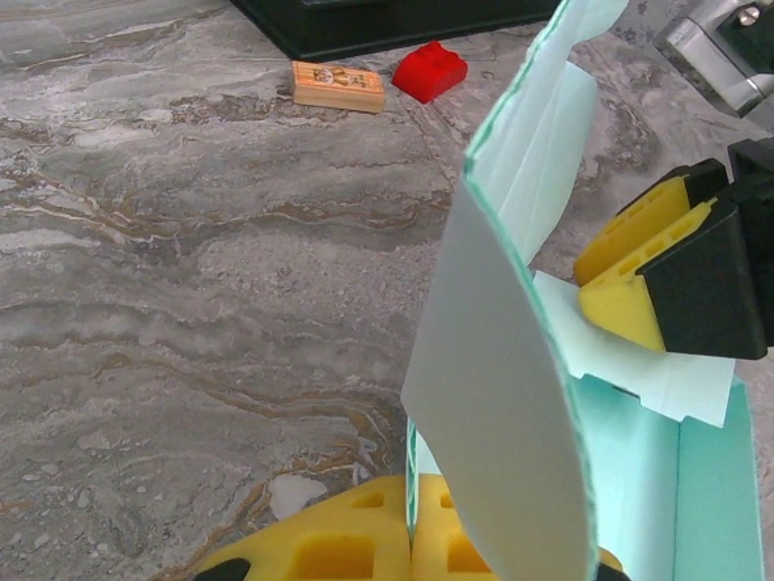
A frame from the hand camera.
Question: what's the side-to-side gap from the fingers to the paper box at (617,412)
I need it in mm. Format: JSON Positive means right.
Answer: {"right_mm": 104}

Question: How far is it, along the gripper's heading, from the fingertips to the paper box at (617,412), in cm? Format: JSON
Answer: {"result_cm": 13.9}

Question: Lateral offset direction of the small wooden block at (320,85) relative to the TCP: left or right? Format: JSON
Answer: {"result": "left"}

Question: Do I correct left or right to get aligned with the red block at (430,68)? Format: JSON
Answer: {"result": "right"}

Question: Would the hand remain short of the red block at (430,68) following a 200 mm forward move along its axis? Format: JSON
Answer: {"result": true}

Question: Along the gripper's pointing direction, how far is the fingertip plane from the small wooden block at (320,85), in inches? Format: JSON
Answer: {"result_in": 11.7}

